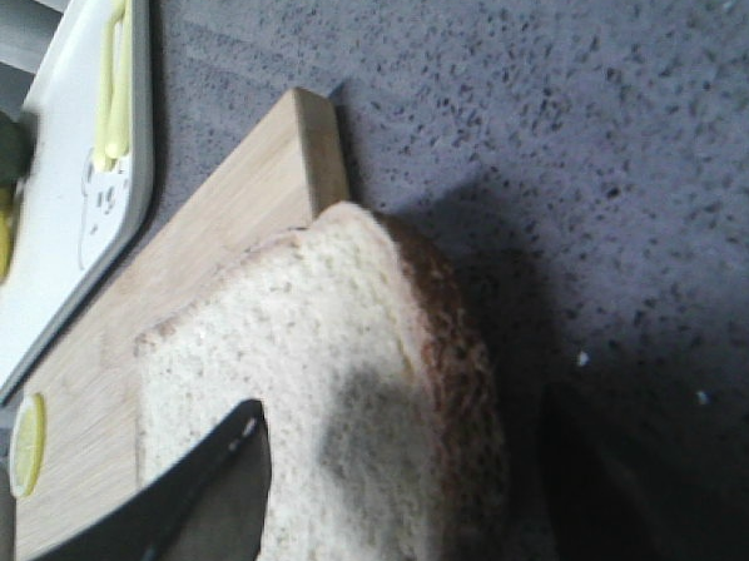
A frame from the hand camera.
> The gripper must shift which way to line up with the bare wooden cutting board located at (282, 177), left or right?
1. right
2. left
2. left
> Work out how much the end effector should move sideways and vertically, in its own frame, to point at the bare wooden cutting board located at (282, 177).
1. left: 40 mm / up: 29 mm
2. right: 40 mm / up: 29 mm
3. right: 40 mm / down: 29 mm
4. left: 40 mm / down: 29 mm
1. left: 40 mm / up: 29 mm
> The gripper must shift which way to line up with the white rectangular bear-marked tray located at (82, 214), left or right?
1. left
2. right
1. left
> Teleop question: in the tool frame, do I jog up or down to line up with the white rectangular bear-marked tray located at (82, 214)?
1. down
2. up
1. down
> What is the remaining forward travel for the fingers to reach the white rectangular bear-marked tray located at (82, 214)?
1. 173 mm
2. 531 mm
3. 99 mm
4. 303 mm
4. 303 mm
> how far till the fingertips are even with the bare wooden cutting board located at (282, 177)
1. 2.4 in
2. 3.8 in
2. 3.8 in
